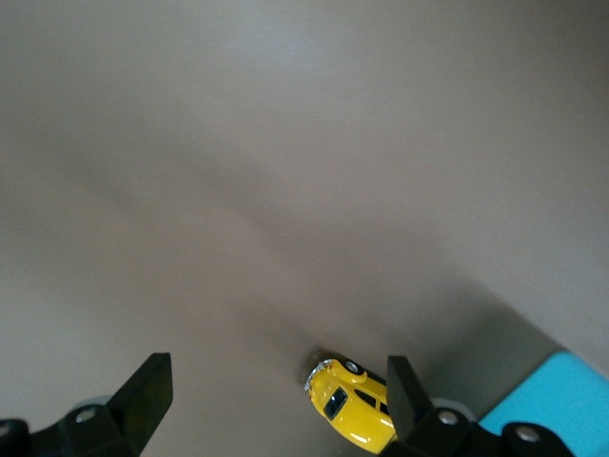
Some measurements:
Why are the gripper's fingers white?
The gripper's fingers are actually black, not white.
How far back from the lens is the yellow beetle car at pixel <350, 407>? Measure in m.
roughly 0.265 metres
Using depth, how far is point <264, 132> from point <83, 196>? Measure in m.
roughly 0.152 metres
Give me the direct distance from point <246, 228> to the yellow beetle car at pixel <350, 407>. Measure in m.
roughly 0.150 metres
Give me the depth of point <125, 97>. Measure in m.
roughly 0.265 metres
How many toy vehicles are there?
Just one.
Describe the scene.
A small yellow toy car sits on a plain greyish surface, close to the right finger of a black gripper. A bright blue object is partly visible in the bottom right corner, casting a shadow. The rest of the surface is mostly empty.
